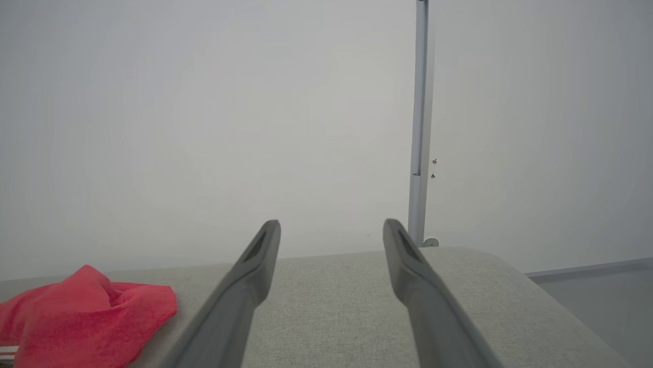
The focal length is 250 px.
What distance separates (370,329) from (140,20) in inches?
26.10

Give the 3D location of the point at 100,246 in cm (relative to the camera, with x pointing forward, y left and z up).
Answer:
(58.9, 53.7, -14.9)

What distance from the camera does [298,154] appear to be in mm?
570

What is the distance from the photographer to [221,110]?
53.2cm

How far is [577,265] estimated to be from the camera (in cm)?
80.4

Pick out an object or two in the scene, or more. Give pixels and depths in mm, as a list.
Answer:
- plain pale wall (203,102): 526 mm
- upright metal post (419,128): 608 mm

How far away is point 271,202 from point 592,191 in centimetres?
92.4

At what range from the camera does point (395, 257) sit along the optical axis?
3.48 inches

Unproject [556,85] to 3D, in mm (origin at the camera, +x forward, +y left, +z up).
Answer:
(622, -580, 248)

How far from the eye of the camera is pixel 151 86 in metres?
0.51

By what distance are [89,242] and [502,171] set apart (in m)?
1.06

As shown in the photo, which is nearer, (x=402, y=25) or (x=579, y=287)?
(x=402, y=25)

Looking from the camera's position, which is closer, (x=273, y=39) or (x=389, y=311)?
(x=389, y=311)

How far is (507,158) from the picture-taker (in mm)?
672

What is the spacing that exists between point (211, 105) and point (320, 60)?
24.4 cm

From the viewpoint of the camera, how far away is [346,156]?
22.83 inches

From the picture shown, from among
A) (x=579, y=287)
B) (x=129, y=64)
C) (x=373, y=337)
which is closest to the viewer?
(x=373, y=337)

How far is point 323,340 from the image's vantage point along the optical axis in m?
0.29
